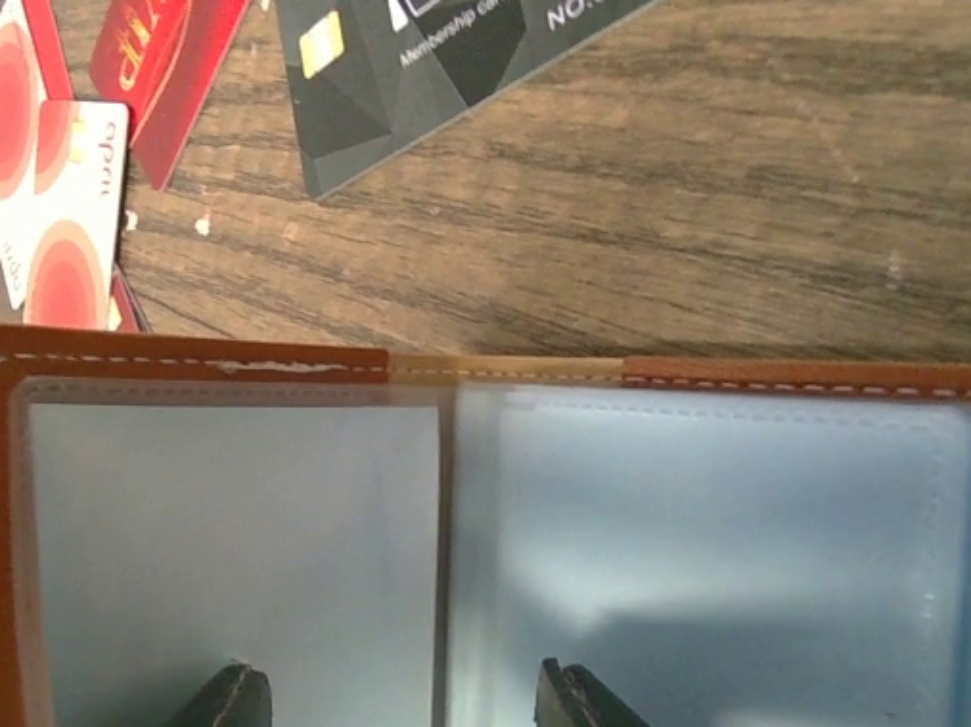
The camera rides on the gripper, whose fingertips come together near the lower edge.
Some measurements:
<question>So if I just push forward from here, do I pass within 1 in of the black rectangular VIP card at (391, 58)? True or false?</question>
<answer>false</answer>
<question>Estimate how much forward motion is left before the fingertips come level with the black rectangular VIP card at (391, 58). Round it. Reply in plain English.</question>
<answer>About 3 in, forward only.</answer>
